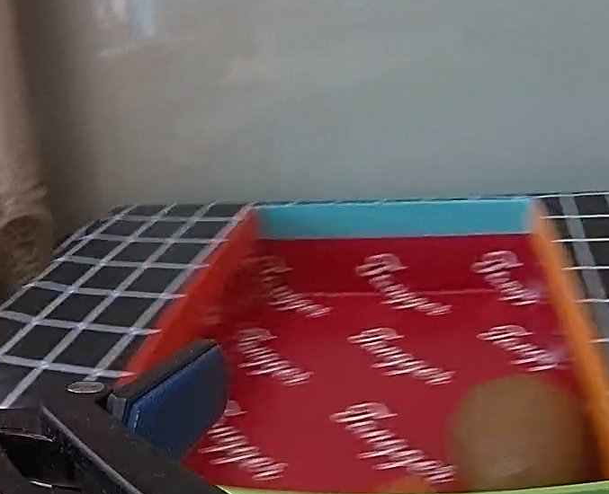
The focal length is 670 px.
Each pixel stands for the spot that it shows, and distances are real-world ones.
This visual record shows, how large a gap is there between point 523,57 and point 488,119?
0.064m

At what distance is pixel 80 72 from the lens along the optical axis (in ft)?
2.129

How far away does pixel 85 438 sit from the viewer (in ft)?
0.286

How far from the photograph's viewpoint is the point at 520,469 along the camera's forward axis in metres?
0.198

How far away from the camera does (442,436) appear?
276 millimetres

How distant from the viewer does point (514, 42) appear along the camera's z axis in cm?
54.1

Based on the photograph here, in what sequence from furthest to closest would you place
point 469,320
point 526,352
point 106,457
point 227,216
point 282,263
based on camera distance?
1. point 227,216
2. point 282,263
3. point 469,320
4. point 526,352
5. point 106,457

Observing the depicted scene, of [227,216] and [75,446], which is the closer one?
[75,446]

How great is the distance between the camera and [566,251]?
0.438m

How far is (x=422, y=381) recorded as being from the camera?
1.044 feet

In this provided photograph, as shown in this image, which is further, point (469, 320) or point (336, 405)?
point (469, 320)

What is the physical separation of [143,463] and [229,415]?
234 mm

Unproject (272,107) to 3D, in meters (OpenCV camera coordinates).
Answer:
(-0.032, -0.128, 0.614)

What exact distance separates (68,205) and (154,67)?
18.7 centimetres

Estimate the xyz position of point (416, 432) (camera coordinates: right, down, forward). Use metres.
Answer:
(0.046, 0.081, 0.281)

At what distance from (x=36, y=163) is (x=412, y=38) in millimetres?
391

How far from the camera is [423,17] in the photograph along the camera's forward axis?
552mm

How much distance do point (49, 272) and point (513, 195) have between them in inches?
16.00

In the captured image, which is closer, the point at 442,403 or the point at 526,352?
the point at 442,403

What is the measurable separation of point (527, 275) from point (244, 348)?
0.170 meters

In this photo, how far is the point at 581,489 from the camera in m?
0.159

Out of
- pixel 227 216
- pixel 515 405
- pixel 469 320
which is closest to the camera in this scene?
pixel 515 405

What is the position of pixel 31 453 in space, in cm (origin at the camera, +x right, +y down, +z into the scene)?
(-4.2, 3.1, 9.2)
